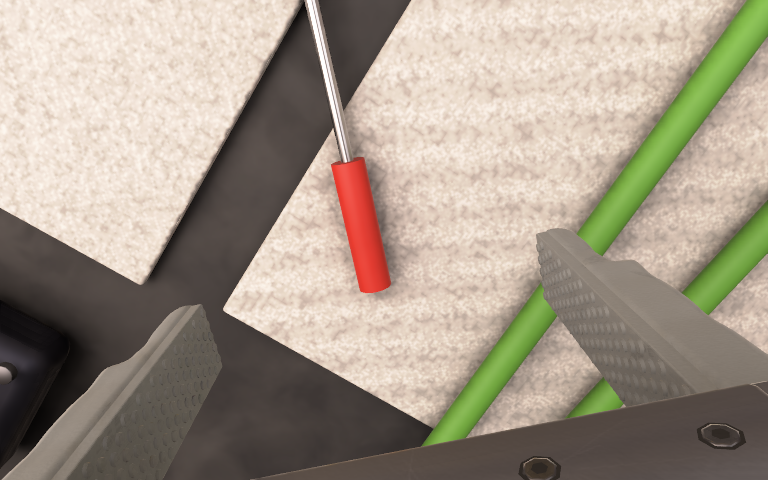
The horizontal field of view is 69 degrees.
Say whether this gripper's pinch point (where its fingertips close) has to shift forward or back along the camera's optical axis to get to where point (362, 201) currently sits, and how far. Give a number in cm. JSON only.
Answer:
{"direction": "forward", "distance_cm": 7.0}

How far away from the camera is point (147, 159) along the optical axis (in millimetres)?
263

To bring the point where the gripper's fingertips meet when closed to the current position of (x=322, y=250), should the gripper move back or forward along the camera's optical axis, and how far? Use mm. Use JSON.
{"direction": "forward", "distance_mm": 93}

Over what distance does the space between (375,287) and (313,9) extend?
12.7 cm

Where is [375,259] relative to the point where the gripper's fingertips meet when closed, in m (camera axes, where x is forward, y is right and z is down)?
(0.078, -0.001, -0.011)

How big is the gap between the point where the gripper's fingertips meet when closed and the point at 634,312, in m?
0.09

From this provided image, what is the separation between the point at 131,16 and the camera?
0.24 meters

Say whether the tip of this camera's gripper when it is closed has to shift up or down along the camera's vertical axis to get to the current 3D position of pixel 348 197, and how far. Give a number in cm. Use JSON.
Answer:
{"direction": "up", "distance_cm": 4.0}

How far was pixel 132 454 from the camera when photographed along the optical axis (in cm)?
12.6

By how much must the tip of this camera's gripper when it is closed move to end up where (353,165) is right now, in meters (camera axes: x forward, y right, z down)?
(0.065, -0.010, -0.054)

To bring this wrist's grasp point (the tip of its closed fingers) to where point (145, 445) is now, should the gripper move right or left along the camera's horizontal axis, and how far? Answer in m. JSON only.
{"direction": "left", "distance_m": 0.053}

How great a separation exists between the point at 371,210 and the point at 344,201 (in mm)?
13

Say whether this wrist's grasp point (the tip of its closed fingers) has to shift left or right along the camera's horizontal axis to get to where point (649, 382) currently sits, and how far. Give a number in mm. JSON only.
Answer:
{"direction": "right", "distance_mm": 54}

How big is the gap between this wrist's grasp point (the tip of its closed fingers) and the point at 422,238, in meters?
0.10

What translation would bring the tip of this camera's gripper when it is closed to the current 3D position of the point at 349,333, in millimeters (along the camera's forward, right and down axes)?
(106, -15, 28)

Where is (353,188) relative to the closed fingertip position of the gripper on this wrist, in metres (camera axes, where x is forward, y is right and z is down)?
(0.068, -0.011, -0.044)

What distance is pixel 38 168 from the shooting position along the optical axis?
26.4 cm

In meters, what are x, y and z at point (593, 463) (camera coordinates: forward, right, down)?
(0.063, 0.024, 0.025)

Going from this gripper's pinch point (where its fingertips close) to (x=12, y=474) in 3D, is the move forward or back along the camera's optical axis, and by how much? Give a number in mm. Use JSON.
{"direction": "back", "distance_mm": 77}
